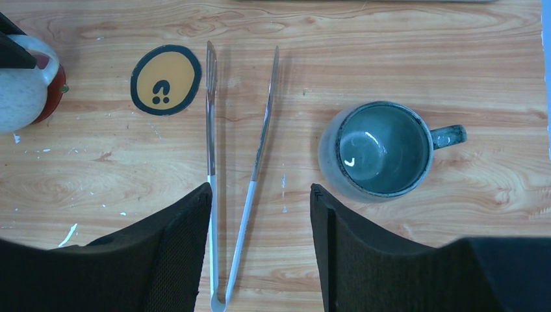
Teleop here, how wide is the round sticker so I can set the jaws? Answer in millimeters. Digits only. 85
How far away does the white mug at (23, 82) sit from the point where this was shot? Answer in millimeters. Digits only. 288
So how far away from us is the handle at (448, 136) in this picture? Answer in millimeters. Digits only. 236
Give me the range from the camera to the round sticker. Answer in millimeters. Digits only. 334
